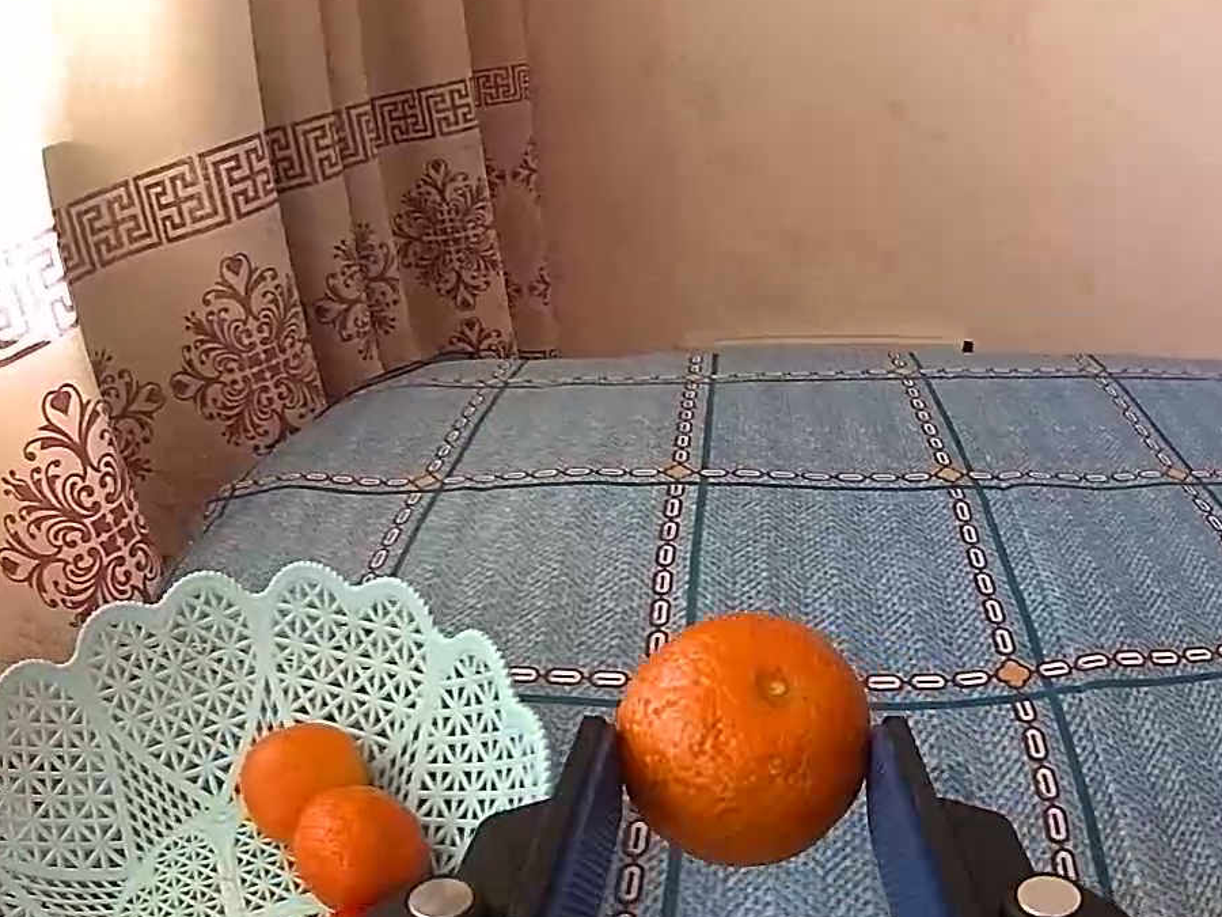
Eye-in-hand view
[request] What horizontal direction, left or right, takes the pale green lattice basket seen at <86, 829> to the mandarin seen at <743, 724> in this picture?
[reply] Right.
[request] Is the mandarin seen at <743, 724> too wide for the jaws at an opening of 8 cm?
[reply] No.
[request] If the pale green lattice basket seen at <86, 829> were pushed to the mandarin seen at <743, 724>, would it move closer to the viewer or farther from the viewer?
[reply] Closer.
